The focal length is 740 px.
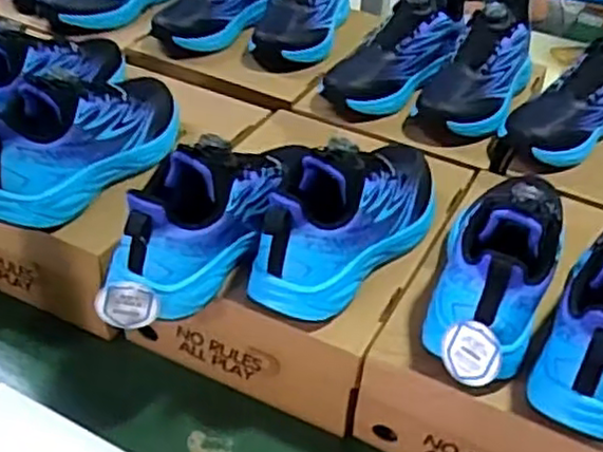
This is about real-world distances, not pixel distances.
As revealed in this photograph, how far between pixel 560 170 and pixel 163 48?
1.790ft

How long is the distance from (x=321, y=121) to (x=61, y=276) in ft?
1.135

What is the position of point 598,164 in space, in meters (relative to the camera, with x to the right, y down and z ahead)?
(0.346, -0.072, 0.847)

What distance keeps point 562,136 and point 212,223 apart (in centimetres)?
43.1

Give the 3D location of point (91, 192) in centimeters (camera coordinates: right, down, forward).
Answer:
(-20.6, -3.3, 73.5)

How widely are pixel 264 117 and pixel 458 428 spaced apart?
0.439 m

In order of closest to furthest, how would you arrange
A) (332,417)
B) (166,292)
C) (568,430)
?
1. (568,430)
2. (166,292)
3. (332,417)

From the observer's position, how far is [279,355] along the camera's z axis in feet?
2.142

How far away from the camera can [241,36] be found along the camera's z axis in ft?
3.291

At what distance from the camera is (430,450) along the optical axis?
627 mm

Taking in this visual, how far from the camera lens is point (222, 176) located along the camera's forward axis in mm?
609

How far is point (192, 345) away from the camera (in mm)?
700

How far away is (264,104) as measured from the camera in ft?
3.026

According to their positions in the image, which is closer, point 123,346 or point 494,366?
point 494,366

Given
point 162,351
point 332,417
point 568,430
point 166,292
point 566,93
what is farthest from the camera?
point 566,93

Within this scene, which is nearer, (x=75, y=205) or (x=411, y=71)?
(x=75, y=205)

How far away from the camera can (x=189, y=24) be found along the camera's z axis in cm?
95.0

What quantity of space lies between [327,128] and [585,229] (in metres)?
0.318

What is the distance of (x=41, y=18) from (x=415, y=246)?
66.7 centimetres

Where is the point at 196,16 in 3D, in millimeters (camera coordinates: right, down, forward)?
(-137, -275, 976)

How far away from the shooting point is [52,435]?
0.609 m

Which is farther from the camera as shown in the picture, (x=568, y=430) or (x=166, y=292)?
(x=166, y=292)

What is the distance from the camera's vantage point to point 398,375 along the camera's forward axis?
595 mm
